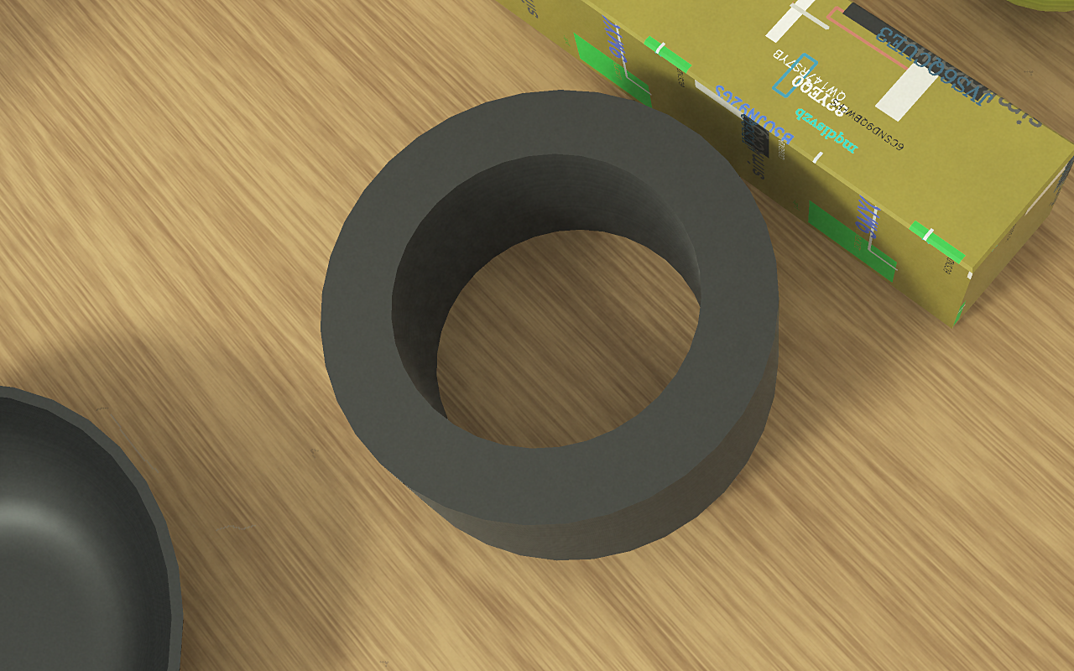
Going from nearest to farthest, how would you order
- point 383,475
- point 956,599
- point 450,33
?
point 956,599
point 383,475
point 450,33

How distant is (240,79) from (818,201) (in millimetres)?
184

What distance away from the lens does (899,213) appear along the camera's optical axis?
1.071 feet

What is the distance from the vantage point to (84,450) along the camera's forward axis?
35.8cm

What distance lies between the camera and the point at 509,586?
0.354 metres

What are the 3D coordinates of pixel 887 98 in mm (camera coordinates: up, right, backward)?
(59, 87, -337)

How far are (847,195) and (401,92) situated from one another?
143mm

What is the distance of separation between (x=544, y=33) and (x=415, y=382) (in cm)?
12.7

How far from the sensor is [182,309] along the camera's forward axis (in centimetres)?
39.7

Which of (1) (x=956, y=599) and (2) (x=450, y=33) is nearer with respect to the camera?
(1) (x=956, y=599)

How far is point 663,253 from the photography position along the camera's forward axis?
1.225 feet

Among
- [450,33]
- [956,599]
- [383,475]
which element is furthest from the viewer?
[450,33]

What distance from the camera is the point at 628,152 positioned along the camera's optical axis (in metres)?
0.336

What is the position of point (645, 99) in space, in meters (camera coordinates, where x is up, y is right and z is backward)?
(0.067, 0.031, -0.386)

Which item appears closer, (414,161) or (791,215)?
(414,161)

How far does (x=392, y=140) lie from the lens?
1.325ft

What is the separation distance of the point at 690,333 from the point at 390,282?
0.282 feet

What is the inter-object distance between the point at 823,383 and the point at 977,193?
0.065m

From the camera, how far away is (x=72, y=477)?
36.7cm

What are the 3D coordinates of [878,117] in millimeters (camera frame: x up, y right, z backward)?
(54, 85, -336)

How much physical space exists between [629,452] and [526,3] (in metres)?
0.151

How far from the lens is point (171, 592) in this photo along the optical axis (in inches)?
13.02
